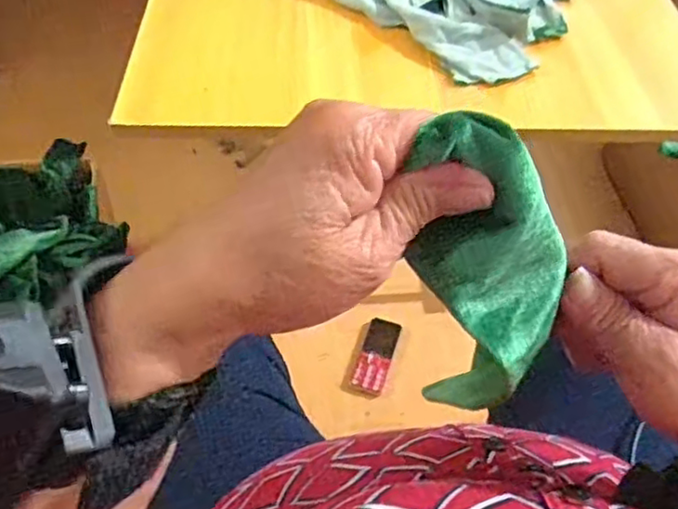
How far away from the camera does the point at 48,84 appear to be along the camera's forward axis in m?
2.00

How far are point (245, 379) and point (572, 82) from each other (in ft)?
1.42

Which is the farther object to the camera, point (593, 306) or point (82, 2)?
point (82, 2)

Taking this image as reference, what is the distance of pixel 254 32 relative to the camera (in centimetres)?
66.7

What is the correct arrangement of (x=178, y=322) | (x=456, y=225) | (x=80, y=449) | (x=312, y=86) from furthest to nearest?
(x=312, y=86), (x=456, y=225), (x=178, y=322), (x=80, y=449)

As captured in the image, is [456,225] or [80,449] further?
[456,225]

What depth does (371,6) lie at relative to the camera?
686 millimetres

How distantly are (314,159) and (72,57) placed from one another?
6.940 ft

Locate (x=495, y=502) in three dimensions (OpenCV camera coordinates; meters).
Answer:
(0.060, 0.095, 0.242)

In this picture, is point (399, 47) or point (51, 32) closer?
point (399, 47)

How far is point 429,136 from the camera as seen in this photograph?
191mm

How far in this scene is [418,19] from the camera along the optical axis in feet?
2.16

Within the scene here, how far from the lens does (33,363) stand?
153 mm

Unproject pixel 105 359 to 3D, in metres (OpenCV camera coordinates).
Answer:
(-0.070, 0.032, 0.189)

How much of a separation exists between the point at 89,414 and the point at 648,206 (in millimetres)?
1194

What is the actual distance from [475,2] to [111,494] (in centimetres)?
63.2

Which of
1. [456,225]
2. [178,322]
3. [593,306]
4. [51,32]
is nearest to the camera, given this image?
[178,322]

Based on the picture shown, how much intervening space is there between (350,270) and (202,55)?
20.22 inches

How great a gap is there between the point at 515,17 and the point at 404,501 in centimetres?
52.4

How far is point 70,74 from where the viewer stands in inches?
79.78

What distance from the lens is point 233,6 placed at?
69.9 cm

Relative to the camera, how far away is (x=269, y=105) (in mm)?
595

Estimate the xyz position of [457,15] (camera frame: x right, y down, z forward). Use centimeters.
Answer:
(12.3, -24.8, 65.2)
